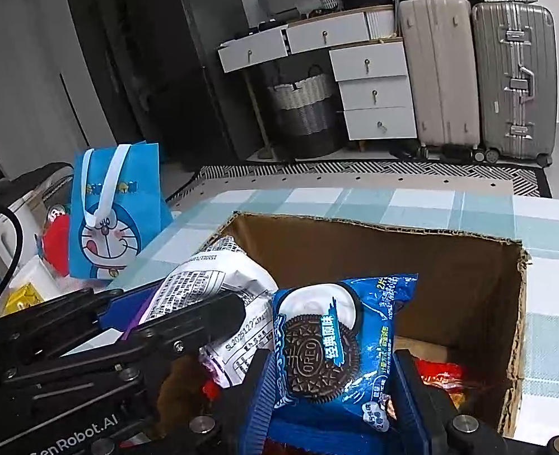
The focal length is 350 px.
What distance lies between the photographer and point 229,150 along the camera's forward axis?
103.36 inches

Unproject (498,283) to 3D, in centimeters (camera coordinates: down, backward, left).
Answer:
(3.0, -17.2, -12.9)

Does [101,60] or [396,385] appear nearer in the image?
[396,385]

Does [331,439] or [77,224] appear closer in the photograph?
[331,439]

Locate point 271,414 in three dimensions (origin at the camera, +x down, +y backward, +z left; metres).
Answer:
(0.060, -0.100, 0.004)

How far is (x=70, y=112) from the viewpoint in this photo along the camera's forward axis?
10.544 feet

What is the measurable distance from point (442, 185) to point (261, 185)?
108.4 cm

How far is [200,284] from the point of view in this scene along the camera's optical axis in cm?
17.1

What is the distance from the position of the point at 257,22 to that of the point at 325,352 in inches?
119.86

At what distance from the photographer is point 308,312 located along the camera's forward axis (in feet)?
0.400

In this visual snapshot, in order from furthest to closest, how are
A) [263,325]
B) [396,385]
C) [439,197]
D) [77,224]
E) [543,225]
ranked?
[77,224] > [439,197] > [543,225] > [263,325] > [396,385]

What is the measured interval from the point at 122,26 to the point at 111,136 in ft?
4.034

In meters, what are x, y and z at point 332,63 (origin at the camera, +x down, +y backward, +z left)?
(-0.939, -1.787, -0.269)

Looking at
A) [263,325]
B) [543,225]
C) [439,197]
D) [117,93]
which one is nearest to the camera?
[263,325]

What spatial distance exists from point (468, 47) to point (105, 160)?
1.590 m

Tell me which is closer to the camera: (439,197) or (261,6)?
(439,197)

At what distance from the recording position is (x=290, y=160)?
233.8cm

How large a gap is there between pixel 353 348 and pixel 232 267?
0.282ft

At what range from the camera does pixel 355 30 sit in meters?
1.615

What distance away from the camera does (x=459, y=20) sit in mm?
1264

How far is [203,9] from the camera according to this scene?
2190 millimetres

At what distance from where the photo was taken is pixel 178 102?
267.9 cm

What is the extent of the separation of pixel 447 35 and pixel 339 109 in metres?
0.896
